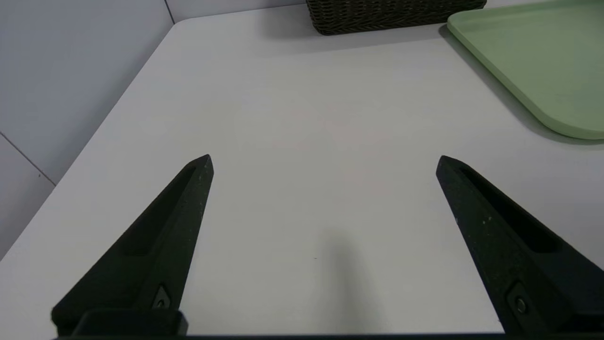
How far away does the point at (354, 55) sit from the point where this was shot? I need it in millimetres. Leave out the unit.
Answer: 384
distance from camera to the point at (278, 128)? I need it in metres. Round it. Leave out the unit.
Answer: 0.29
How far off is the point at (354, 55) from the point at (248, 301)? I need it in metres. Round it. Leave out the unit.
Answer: 0.32
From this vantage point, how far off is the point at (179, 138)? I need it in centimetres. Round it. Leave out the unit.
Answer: 30
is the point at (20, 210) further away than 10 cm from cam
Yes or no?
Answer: yes
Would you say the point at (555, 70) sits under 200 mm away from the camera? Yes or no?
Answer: no
